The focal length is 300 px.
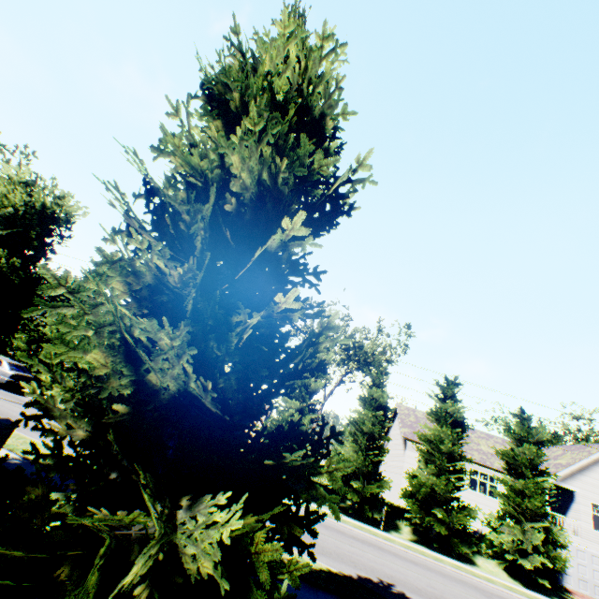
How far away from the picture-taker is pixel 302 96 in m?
5.08

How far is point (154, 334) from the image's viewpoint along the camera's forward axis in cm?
326

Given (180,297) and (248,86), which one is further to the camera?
(248,86)

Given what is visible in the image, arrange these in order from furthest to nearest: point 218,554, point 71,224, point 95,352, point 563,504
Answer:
point 563,504, point 71,224, point 95,352, point 218,554

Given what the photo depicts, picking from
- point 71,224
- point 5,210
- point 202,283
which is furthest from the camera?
point 71,224

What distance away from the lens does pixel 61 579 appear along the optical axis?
280 cm

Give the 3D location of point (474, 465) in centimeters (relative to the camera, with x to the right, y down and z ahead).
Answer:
(1761, 1668, 3006)

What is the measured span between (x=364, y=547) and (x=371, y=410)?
9916 mm

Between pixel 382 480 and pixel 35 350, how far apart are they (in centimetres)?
2900

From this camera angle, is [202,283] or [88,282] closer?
[88,282]

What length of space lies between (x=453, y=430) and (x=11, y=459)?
2375 cm

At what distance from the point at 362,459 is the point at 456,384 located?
976 centimetres

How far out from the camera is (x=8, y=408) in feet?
45.4

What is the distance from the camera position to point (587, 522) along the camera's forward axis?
78.2 ft

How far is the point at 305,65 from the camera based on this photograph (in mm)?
4797

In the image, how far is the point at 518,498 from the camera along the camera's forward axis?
1994 centimetres

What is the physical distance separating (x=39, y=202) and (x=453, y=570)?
2265cm

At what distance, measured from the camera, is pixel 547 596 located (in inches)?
709

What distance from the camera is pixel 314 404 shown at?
23891 mm

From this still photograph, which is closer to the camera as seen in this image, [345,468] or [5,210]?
[345,468]

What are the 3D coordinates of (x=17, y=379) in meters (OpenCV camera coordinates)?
(-17.96, 5.09, 19.06)

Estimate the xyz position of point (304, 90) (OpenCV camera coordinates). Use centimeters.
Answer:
(9, -352, 504)

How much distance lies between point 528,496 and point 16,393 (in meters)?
34.2
